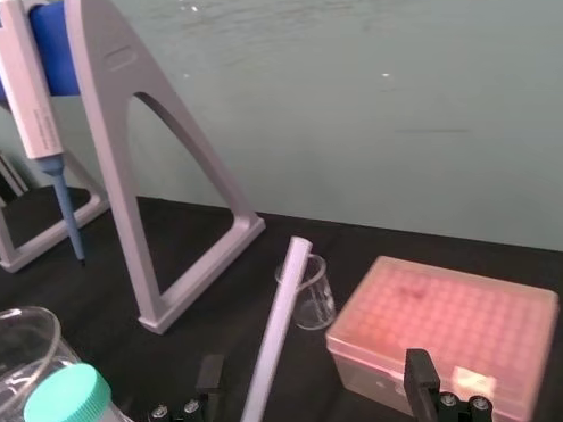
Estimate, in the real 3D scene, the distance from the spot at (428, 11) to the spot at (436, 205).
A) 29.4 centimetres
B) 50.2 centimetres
A)
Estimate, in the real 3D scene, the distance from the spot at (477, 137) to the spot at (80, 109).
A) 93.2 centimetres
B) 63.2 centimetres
A)
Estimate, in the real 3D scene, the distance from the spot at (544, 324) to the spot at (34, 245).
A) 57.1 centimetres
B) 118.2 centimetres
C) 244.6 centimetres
A)
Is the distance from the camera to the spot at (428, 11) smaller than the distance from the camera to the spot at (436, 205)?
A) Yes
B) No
A)
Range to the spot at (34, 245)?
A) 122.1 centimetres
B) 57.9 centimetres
B)
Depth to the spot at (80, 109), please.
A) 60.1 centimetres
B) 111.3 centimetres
B)
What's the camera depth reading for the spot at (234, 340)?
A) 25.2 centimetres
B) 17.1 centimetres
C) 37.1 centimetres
C)
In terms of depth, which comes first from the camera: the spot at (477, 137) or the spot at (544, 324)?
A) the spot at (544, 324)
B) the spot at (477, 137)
A)
